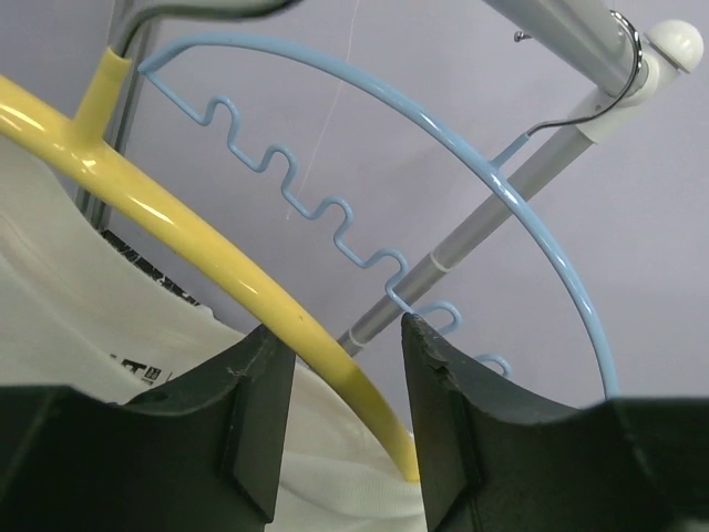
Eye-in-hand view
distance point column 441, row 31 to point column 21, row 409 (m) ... 0.406
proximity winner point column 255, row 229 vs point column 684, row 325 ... point column 684, row 325
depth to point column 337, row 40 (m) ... 0.400
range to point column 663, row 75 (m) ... 0.221
